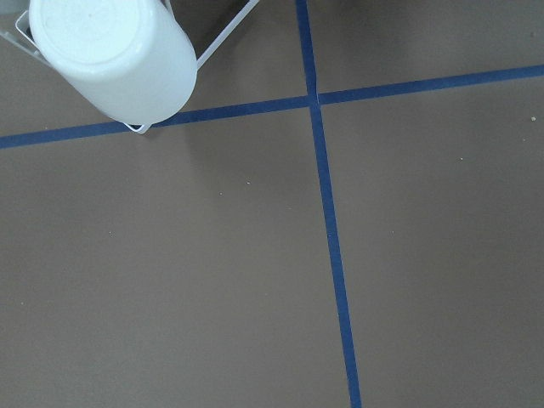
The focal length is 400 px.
need distance the surface at (9, 291) to the surface at (164, 342)
Answer in a sentence.

I'd say 14.0 centimeters.

Along the viewing direction, how far away is the surface at (267, 316)? Tell me briefly.

Maybe 35.2 centimeters.

Report the depth value at the surface at (339, 241). Tell me briefly.

About 35.3 centimeters from the camera.

